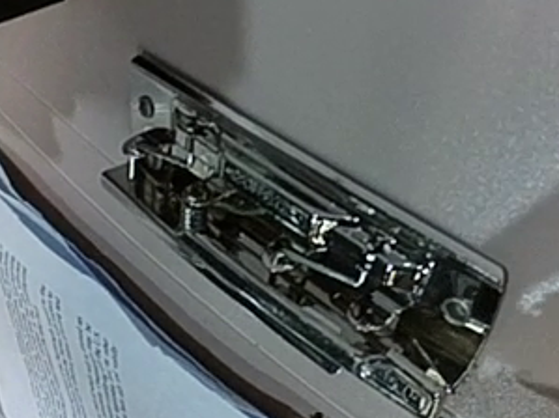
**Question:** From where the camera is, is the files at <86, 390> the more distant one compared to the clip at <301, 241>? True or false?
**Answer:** true

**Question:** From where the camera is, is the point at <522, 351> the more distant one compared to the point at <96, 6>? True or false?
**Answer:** false

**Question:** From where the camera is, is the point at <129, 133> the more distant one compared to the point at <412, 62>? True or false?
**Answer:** true

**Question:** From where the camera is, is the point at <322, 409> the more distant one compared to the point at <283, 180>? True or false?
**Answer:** true

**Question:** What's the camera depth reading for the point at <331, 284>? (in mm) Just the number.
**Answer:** 125

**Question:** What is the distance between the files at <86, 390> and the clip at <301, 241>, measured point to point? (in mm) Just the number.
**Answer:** 153

